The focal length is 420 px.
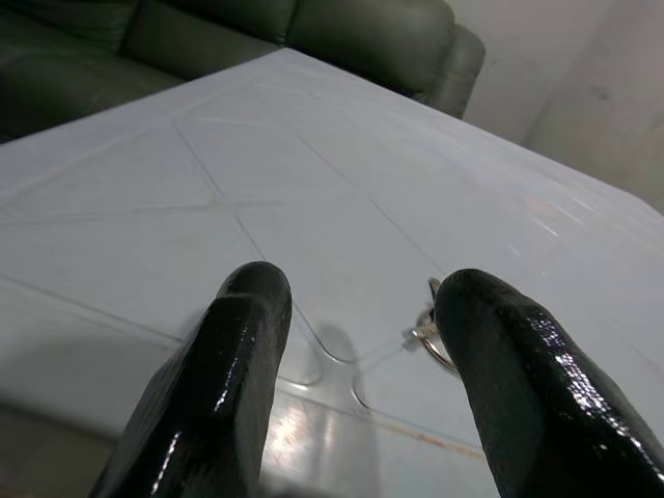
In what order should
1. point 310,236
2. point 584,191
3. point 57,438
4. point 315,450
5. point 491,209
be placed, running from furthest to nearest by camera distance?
point 584,191 > point 491,209 > point 310,236 > point 315,450 > point 57,438

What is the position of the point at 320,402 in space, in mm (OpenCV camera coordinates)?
(-6, 53, 146)

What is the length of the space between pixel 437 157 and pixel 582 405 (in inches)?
18.57

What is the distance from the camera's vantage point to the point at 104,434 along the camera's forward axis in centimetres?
11.1

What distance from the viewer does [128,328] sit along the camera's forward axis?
0.453 feet

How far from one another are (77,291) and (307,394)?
0.086m

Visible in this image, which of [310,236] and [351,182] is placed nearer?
[310,236]

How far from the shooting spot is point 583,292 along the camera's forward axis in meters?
0.323

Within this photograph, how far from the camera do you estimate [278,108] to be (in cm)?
42.2

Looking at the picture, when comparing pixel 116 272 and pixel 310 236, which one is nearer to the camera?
pixel 116 272

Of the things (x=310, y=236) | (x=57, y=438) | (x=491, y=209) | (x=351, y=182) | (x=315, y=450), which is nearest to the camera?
(x=57, y=438)

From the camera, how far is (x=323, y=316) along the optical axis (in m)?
0.183

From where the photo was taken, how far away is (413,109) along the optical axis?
0.738 meters

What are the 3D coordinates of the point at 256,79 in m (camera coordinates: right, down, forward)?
(-0.094, -0.194, 0.484)

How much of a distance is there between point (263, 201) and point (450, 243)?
0.456 feet

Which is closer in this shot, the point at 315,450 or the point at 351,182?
the point at 315,450

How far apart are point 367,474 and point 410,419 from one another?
3.1 cm

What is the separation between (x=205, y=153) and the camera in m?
0.271

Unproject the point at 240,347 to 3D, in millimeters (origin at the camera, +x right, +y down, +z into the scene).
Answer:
(-15, 15, 66)

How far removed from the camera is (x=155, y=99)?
0.312 m

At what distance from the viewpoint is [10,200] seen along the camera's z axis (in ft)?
0.539

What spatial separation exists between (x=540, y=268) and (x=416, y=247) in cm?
12.1

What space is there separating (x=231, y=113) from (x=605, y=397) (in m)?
0.349
